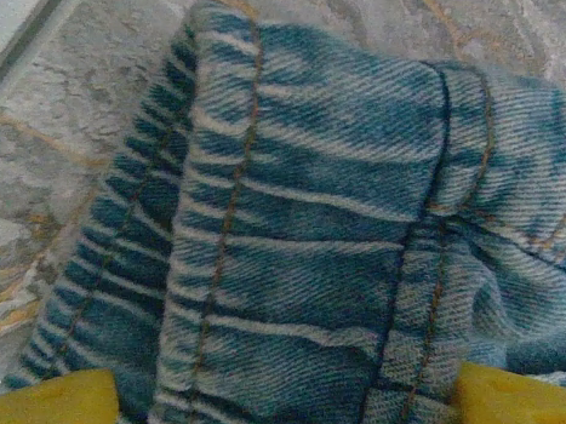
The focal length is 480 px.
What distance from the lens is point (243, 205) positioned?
85mm

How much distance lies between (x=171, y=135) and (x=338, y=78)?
0.125ft

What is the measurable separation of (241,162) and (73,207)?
5.1cm

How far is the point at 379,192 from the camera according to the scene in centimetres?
8.4

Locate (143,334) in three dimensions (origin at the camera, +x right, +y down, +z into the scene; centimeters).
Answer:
(-2.9, 2.6, 9.9)

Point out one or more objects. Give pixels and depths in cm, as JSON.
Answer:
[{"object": "stitched waistband", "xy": [234, 164], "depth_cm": 8.4}]

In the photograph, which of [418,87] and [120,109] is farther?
[120,109]

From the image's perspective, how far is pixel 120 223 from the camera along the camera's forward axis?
10.2 cm

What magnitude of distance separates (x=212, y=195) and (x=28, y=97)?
5.4 cm

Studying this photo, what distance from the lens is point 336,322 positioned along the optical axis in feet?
0.278

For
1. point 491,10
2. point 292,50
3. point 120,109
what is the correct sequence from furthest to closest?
point 491,10 → point 120,109 → point 292,50

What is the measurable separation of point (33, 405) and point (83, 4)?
3.26 inches

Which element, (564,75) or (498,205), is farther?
(564,75)

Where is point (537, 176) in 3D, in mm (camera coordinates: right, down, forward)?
(44, -6, 84)

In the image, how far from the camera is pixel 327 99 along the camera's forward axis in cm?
8.2

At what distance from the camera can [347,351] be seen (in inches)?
3.31

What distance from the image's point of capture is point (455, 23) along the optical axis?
12.8 centimetres

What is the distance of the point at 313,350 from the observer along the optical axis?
0.278 ft
